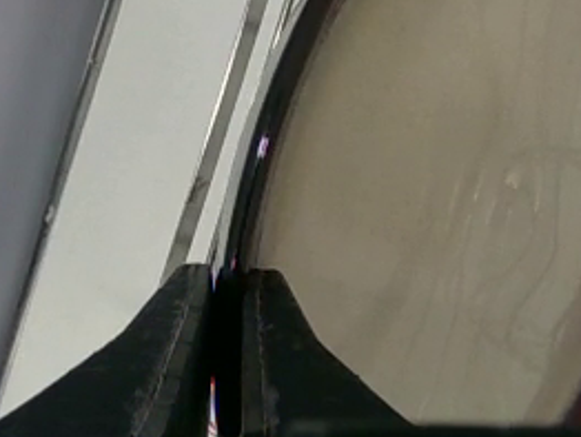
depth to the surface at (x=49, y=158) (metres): 0.484
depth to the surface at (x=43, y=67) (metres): 0.459
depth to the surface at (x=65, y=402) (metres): 0.087
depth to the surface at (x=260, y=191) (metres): 0.143
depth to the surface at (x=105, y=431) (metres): 0.079
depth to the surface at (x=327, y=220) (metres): 0.178
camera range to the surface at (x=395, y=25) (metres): 0.179
